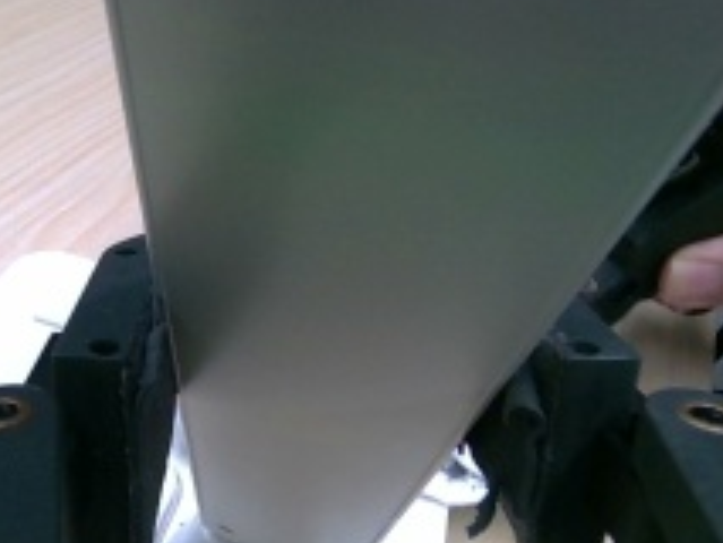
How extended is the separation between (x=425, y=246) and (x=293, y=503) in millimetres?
94

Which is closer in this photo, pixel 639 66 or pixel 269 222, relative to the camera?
pixel 639 66

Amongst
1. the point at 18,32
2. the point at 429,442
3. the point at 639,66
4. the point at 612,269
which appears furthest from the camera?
the point at 18,32

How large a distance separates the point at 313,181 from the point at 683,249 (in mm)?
190

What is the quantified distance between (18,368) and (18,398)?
165 mm

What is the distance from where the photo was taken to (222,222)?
6.9 cm

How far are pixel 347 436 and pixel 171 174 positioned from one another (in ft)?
0.155

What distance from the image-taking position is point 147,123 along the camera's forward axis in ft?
0.200

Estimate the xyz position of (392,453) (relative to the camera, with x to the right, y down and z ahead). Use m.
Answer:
(0.004, 0.024, 0.099)

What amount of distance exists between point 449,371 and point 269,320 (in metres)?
0.020

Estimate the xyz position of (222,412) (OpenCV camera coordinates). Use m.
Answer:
(-0.020, 0.020, 0.106)

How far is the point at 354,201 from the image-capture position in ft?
0.205

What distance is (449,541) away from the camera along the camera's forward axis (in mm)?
230

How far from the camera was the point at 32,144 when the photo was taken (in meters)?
0.346

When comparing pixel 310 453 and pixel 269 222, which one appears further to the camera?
pixel 310 453

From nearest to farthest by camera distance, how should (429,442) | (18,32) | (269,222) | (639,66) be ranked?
1. (639,66)
2. (269,222)
3. (429,442)
4. (18,32)

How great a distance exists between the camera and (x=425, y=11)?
47 mm

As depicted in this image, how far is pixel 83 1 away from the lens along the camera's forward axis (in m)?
0.490

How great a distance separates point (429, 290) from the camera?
70 millimetres

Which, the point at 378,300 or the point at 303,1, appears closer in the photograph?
the point at 303,1

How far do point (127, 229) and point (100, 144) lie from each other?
72 millimetres

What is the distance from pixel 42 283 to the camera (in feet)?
0.854

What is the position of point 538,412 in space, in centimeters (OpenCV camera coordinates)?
(1.9, 1.6, 8.5)
